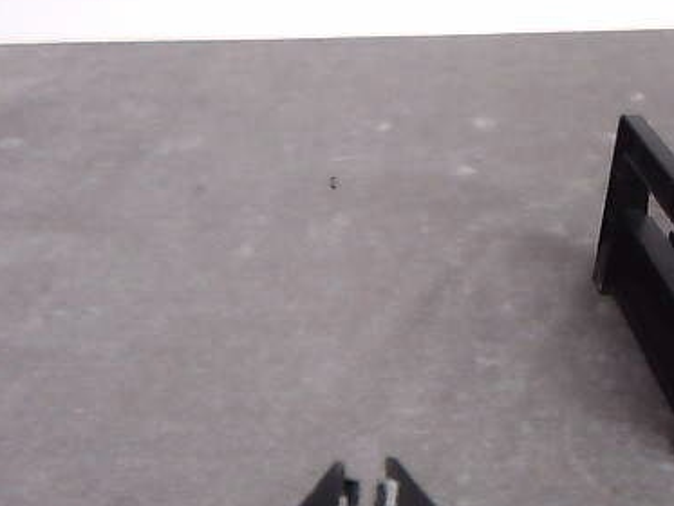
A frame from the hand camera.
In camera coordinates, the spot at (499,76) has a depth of 61.4 centimeters.
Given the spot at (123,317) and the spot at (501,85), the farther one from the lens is the spot at (501,85).
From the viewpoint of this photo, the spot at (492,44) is 68.1 centimeters away.
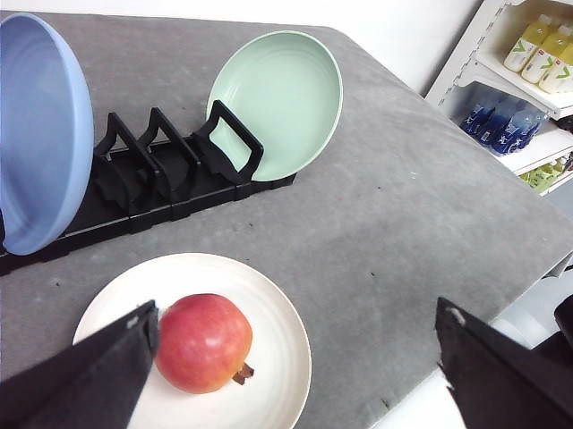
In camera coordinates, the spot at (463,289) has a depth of 56.8 centimeters.
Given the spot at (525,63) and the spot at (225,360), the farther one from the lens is the spot at (525,63).
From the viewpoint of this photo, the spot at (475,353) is 10.0 centimeters away.
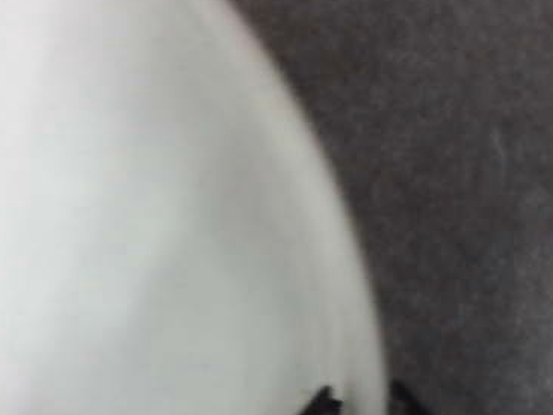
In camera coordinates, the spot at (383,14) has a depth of 13.7 centimeters.
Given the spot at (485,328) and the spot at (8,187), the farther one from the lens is the spot at (8,187).
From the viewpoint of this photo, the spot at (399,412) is 11.0 centimeters away.
